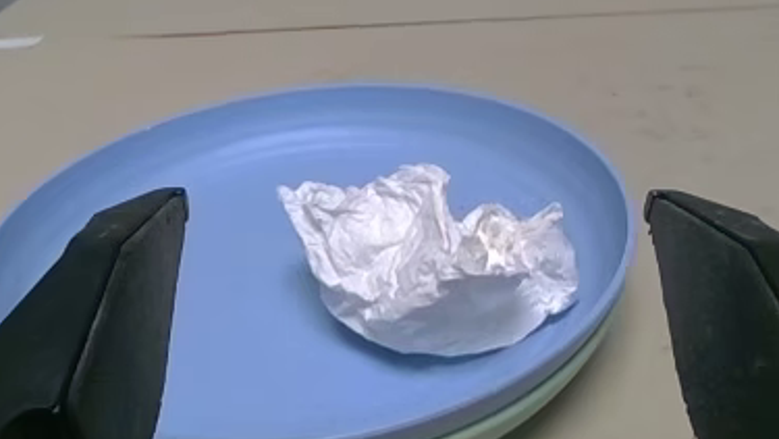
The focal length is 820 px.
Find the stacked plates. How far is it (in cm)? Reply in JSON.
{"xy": [239, 365], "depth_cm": 22.7}
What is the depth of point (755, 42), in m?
0.424
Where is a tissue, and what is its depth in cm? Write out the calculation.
Location: (424, 259)
Endpoints: (319, 280), (565, 238)
Apparent size = sqrt((565 - 319)^2 + (280 - 238)^2) = 250 px
True size ≈ 6.5 cm
Depth = focal length * true size / apparent size = 820 * 6.5 / 250 = 21.3 cm
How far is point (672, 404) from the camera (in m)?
0.214
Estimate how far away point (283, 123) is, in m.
0.336
